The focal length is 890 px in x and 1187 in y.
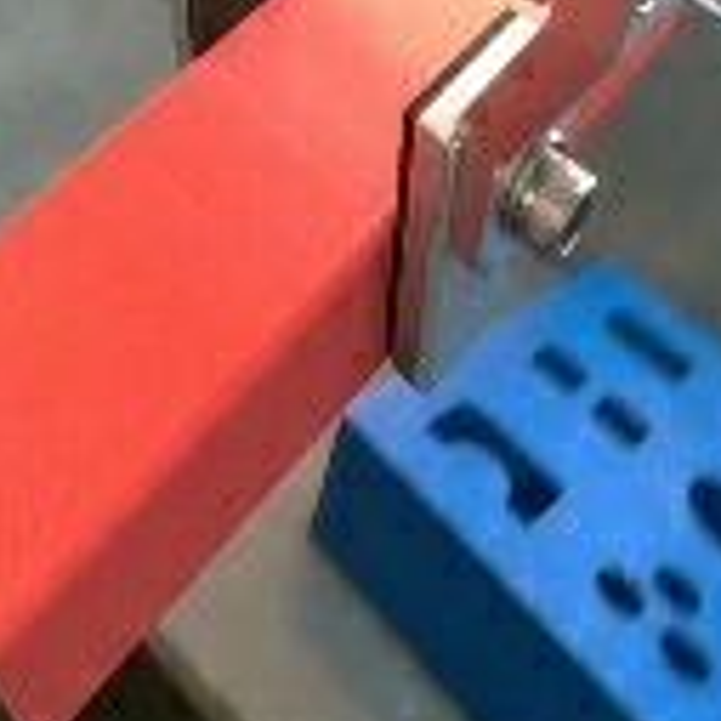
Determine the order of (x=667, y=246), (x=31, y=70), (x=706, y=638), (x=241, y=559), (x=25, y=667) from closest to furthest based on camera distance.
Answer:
1. (x=25, y=667)
2. (x=706, y=638)
3. (x=241, y=559)
4. (x=31, y=70)
5. (x=667, y=246)

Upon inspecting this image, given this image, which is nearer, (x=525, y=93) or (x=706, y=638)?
(x=525, y=93)

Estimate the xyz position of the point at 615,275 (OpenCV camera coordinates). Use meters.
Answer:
(0.139, -0.035, 0.500)

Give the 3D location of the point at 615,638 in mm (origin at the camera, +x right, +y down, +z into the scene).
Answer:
(86, 71, 305)

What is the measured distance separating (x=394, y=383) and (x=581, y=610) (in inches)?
3.97

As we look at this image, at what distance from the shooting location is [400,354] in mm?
144

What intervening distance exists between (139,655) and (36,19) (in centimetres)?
30.5

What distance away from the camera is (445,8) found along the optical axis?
0.489 feet

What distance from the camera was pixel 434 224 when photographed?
0.122 m

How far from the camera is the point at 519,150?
118 millimetres

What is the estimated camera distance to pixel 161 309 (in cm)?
12.0

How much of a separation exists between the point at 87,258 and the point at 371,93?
0.048m

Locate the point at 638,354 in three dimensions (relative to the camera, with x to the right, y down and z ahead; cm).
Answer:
(13.5, -0.2, 44.5)

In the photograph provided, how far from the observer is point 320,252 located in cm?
12.6

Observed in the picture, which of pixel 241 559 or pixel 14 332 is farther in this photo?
pixel 241 559

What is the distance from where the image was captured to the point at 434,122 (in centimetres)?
11.4

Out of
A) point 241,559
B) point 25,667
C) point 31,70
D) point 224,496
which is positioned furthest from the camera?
point 31,70

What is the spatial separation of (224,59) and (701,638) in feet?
0.826

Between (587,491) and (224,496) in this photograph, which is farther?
(587,491)

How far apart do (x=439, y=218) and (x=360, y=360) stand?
27 millimetres

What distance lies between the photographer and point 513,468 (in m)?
0.366

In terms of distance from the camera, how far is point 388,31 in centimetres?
14.6

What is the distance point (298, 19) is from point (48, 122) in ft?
1.096
